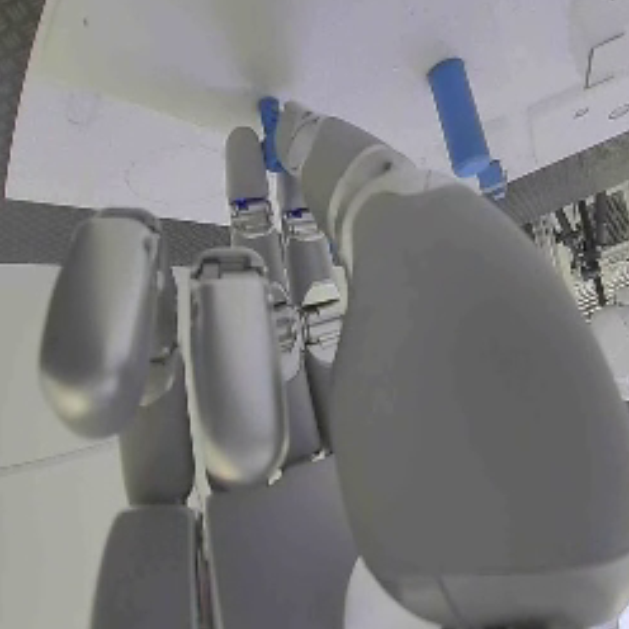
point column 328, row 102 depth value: 14.0 cm
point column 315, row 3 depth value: 8.9 cm
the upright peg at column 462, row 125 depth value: 11.2 cm
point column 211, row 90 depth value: 11.9 cm
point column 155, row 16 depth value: 8.2 cm
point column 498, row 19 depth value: 10.0 cm
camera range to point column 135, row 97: 11.3 cm
